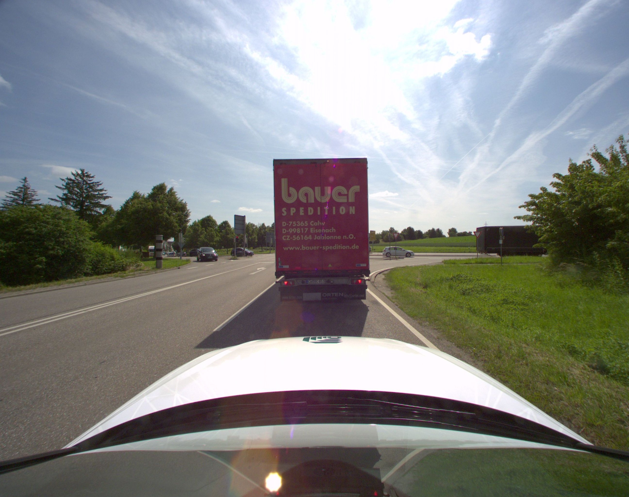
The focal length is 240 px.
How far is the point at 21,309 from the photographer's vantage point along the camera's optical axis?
6.12 m

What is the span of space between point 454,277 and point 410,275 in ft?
10.1

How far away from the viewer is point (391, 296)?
7.45 m

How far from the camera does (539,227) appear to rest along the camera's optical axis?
1070 cm

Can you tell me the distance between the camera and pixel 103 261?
54.9ft

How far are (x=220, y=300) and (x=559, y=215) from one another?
14.1m

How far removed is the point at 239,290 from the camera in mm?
8647

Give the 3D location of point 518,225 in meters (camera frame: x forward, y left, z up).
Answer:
(28.80, -24.39, 2.63)

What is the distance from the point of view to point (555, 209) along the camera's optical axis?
9646 mm

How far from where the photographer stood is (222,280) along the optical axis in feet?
36.5

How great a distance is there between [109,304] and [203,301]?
8.04ft

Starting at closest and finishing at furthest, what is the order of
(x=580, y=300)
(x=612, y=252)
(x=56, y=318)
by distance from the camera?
(x=56, y=318), (x=580, y=300), (x=612, y=252)

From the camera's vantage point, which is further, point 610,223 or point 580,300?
point 610,223

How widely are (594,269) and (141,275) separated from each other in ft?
65.9

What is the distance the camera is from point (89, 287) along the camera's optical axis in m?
9.59

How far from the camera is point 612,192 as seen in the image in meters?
6.27

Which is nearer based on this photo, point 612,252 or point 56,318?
point 56,318

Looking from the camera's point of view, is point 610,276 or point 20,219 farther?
point 20,219

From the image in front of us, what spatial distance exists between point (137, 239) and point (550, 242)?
36.8 m

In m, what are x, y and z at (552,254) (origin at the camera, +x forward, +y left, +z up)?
(11.44, -11.34, -0.35)

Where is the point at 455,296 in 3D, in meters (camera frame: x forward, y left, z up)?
(7.43, -4.33, -1.55)

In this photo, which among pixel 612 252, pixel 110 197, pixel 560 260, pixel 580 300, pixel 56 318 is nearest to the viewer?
pixel 56 318

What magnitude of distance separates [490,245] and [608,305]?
27.7 meters
